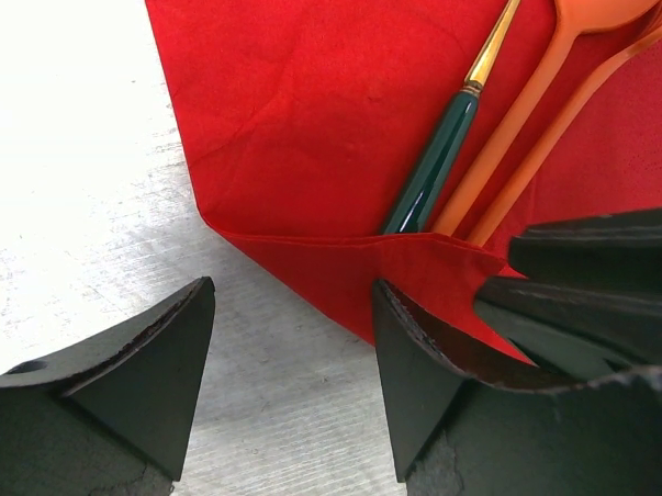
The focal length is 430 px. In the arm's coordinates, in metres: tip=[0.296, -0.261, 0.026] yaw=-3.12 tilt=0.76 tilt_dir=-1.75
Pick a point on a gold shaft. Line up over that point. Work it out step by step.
Gold shaft: at (478, 76)
Going straight down, the gripper lands at: (291, 282)
Offset right in the picture ≈ 0.065 m
Offset up in the picture ≈ 0.073 m
Picture right, in the arm's axes = (cos(yaw), sin(yaw)) = (cos(-3.12), sin(-3.12)) = (-1.000, -0.022)
Picture up, in the arm's axes = (-sin(yaw), cos(yaw)) = (0.022, -1.000)
Move = offset right · picture right + offset up · picture up = 0.065 · (-1.000, -0.022) + 0.073 · (0.022, -1.000) = (-0.063, -0.074) m
Target = tip + move = (0.296, -0.261) + (-0.063, -0.074) = (0.233, -0.335) m
Distance to move = √((-0.063)² + (-0.074)²) = 0.097 m
Lined up to begin with (within 0.02 m)? 0.097 ≥ 0.02, so no
